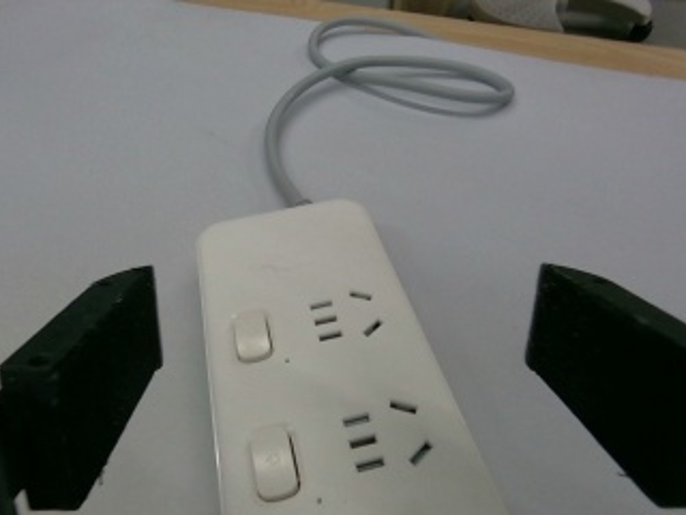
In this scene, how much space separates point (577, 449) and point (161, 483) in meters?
0.135

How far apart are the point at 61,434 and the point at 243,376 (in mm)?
84

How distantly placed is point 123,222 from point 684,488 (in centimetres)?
23.1

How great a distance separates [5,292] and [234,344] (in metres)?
0.128

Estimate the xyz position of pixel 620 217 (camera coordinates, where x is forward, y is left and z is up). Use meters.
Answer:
(0.228, -0.129, 0.019)

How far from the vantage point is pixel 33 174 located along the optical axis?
0.840 ft

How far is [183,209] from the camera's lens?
23.4 centimetres

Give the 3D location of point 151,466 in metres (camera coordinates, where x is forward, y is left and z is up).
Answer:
(0.149, 0.064, -0.069)

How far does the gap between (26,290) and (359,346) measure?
6.18 inches

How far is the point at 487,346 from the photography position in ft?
0.600

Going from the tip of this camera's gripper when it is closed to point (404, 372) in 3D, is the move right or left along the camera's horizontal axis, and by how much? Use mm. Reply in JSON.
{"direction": "right", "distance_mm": 19}

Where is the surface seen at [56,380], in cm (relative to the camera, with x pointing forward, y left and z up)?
(5.8, 3.8, -1.6)

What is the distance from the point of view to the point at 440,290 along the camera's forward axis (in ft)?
0.658

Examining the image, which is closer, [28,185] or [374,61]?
[28,185]

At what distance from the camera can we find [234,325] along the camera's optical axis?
0.154 metres

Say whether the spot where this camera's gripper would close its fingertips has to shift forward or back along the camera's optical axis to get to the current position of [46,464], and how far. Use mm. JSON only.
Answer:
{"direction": "back", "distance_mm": 53}

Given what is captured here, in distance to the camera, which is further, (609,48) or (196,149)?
(609,48)

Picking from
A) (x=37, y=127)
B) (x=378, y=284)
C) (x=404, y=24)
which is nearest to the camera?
(x=378, y=284)

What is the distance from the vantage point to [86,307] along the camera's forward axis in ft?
0.242

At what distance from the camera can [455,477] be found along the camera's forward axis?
0.406ft

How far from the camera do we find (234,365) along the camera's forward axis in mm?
144

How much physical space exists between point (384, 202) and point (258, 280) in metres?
0.094

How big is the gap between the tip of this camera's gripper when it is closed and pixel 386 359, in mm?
44

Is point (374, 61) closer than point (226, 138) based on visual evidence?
No

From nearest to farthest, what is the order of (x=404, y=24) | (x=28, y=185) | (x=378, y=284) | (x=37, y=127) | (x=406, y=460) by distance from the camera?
1. (x=406, y=460)
2. (x=378, y=284)
3. (x=28, y=185)
4. (x=37, y=127)
5. (x=404, y=24)

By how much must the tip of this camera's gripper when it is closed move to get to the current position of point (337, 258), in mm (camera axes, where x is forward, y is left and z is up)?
(62, 1, 6)

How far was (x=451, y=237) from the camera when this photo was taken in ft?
0.726
